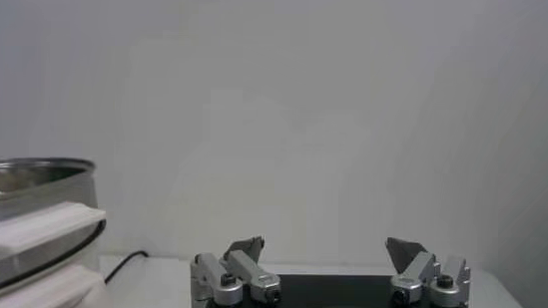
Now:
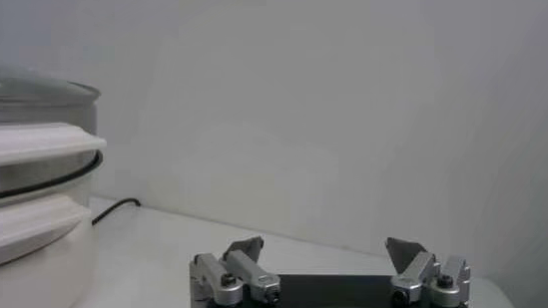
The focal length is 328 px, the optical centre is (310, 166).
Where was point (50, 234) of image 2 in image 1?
[66, 304]
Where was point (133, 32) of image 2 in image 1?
[118, 99]
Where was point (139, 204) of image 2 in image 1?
[146, 255]
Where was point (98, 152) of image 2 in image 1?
[101, 221]
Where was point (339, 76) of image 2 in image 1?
[311, 107]
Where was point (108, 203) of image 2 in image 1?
[118, 260]
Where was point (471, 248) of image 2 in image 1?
[462, 245]
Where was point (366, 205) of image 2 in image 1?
[357, 221]
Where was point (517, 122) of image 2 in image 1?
[479, 122]
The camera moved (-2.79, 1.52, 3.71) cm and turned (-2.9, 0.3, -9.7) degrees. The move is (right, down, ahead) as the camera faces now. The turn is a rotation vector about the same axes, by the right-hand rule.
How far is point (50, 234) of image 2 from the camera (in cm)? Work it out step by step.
In image 1: (66, 304)
Lens distortion: small
Corrected for the turn = (66, 304) rotated by (2.9, -0.3, 9.7) degrees = (49, 243)
Parallax in y = 243 - 234 = 9 px, too small to triangulate
Depth ~ 27.4 cm
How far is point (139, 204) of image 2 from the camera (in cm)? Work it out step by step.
In image 1: (146, 255)
Lens distortion: small
Corrected for the turn = (146, 255) rotated by (2.9, -0.3, 9.7) degrees = (134, 209)
Parallax in x = 134 - 139 = -5 px, too small to triangulate
Depth ~ 59.8 cm
